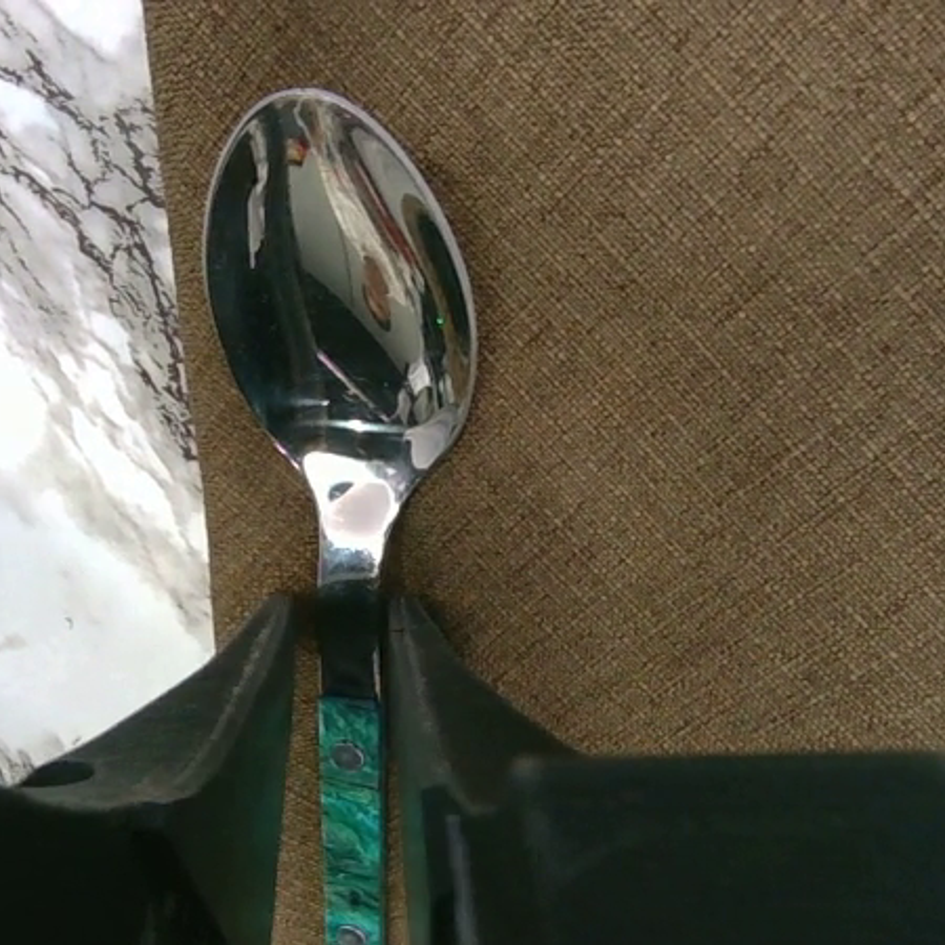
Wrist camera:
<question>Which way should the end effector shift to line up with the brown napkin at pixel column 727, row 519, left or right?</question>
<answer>Right for the brown napkin at pixel column 727, row 519.</answer>
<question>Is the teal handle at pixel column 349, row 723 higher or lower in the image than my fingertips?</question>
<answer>The teal handle at pixel column 349, row 723 is lower in the image.</answer>
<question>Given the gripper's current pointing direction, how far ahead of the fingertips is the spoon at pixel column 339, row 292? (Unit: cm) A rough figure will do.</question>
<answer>2 centimetres ahead.</answer>
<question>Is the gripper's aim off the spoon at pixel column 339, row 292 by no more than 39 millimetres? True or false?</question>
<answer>False</answer>
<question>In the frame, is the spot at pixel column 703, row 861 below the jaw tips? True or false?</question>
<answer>True.</answer>
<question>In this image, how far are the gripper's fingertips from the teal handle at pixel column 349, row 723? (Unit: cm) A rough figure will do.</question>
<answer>2 centimetres away.</answer>
